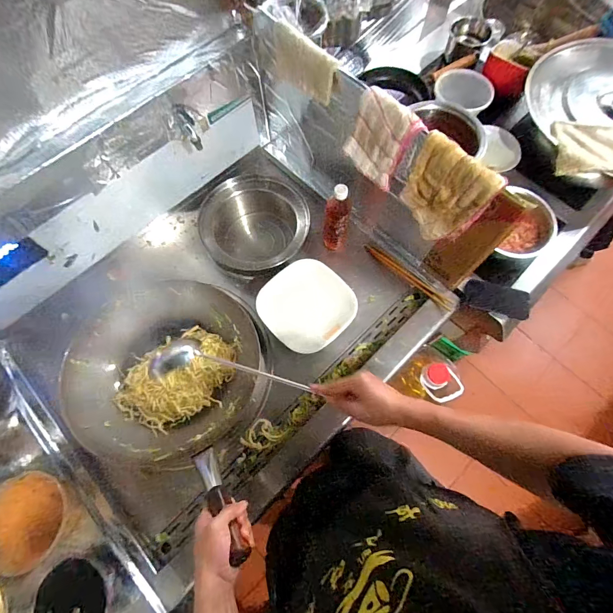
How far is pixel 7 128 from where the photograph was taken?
2.266 feet

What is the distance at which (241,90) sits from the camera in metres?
0.94

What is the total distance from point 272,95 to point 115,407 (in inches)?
35.37

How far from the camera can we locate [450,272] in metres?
0.92

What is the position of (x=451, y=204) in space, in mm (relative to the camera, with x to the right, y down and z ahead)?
(284, -201, 689)

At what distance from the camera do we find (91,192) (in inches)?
32.91

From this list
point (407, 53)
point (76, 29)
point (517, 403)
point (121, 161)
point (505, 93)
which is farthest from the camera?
point (517, 403)

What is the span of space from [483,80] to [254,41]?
0.68 metres

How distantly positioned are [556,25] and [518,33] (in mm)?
144

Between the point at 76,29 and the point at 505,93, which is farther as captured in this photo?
the point at 505,93

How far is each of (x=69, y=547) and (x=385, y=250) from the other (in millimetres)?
1031

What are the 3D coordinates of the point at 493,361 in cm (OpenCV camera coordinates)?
(89.8, 26.5, 168.9)

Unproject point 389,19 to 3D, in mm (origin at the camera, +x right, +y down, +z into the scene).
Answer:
(262, -898, 1102)

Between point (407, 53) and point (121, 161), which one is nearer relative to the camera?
point (121, 161)

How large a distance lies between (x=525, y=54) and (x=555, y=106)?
23.2 centimetres

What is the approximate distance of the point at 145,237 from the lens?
1.07m

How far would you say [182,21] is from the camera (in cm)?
78.3

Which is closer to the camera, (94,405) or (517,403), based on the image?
(94,405)

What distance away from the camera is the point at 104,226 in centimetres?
93.2

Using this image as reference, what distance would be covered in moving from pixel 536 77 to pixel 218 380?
1217mm

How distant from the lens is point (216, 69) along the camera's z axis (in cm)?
84.5

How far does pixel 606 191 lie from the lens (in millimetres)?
1018

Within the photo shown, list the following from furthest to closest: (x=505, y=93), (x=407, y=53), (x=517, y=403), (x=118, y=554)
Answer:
(x=517, y=403)
(x=407, y=53)
(x=505, y=93)
(x=118, y=554)
